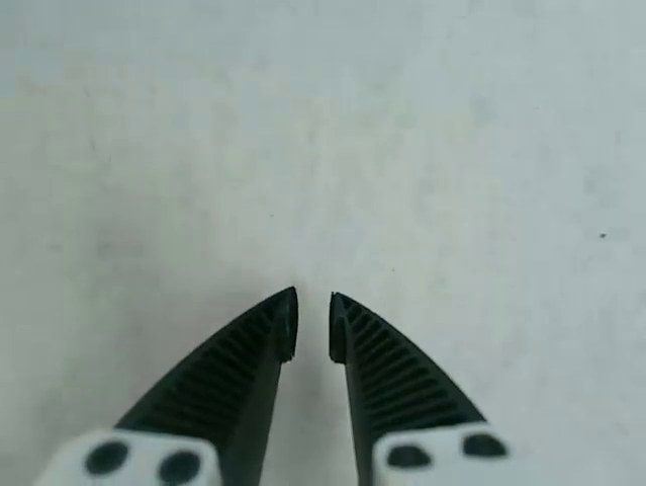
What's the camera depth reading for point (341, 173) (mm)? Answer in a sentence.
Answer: Looking through the camera, point (341, 173) is about 154 mm away.
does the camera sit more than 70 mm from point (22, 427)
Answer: Yes.
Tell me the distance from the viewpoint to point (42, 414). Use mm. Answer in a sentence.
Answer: In camera coordinates, point (42, 414) has a depth of 156 mm.
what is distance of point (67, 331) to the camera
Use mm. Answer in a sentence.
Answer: Measured from the camera, point (67, 331) is 161 mm away.
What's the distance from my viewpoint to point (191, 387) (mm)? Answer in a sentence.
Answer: In camera coordinates, point (191, 387) has a depth of 94 mm.
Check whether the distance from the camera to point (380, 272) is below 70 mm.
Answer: No.
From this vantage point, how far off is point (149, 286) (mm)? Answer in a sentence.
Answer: Point (149, 286) appears at a camera distance of 159 mm.
